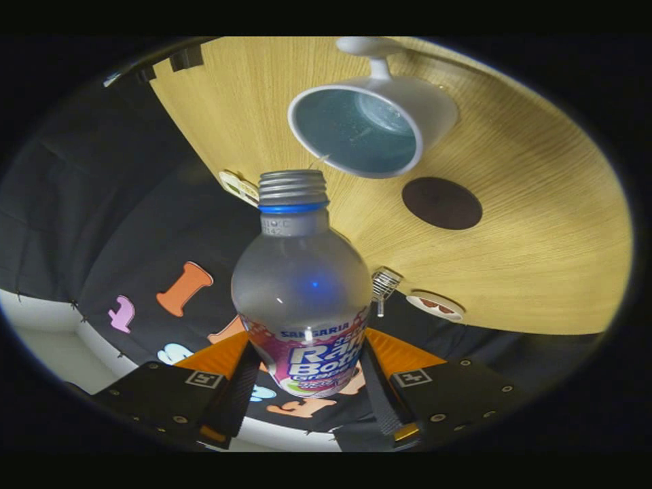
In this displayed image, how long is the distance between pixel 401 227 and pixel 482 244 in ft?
0.35

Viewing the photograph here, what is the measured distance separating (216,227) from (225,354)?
22.97 inches

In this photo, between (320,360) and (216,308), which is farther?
(216,308)

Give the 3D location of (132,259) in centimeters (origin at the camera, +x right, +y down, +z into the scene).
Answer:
(-61.6, 4.9, 51.2)

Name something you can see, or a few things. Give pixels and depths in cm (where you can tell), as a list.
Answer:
- cup (371, 125)
- bottle (302, 299): 8.0 cm
- tilted-looking table (542, 258)

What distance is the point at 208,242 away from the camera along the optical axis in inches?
23.14

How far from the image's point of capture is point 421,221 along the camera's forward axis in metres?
0.24

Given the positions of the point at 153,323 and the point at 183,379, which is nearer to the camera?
the point at 183,379

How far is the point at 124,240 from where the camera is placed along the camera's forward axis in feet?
1.65

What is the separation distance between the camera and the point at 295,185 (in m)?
0.08

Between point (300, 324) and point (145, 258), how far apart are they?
708 millimetres

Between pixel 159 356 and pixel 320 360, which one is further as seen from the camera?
pixel 159 356

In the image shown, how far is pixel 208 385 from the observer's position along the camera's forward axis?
0.194 ft

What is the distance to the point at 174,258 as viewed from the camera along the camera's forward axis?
0.56 metres

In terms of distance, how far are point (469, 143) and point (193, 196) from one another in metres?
0.69

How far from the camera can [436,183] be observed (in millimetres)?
172

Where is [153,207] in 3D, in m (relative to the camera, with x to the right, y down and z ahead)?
(-0.528, -0.141, 0.533)

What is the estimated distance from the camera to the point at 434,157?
0.15m
